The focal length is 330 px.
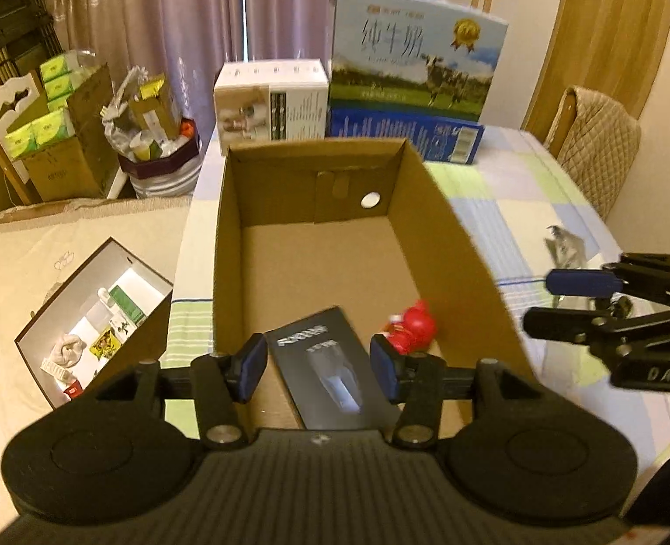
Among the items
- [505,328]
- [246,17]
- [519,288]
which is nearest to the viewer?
[505,328]

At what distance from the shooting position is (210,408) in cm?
6.9

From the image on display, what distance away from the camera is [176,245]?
0.73 m

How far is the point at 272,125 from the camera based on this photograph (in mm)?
481

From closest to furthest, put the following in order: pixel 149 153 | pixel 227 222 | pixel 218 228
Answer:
1. pixel 218 228
2. pixel 227 222
3. pixel 149 153

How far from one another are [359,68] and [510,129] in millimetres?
518

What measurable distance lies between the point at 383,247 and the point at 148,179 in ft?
2.88

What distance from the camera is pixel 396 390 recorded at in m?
0.10

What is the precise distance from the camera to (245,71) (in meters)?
0.46

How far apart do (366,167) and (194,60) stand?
4.432 feet

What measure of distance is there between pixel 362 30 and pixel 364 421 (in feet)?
1.55

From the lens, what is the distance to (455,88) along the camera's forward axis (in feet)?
1.45

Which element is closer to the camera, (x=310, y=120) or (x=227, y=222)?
(x=227, y=222)

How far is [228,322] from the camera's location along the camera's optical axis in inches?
9.75

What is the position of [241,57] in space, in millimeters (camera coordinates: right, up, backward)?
(-403, 949, -1170)

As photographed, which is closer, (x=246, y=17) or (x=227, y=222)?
(x=227, y=222)

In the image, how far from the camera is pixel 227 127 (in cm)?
46.7

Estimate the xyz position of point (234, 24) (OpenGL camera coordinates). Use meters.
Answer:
(-0.412, 1.045, -1.034)

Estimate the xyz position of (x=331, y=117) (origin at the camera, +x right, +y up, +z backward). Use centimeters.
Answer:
(-0.3, 24.5, -47.6)

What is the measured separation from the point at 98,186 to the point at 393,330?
1036 mm

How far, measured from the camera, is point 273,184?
0.37m

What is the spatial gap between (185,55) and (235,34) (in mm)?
271

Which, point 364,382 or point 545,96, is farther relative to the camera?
point 545,96
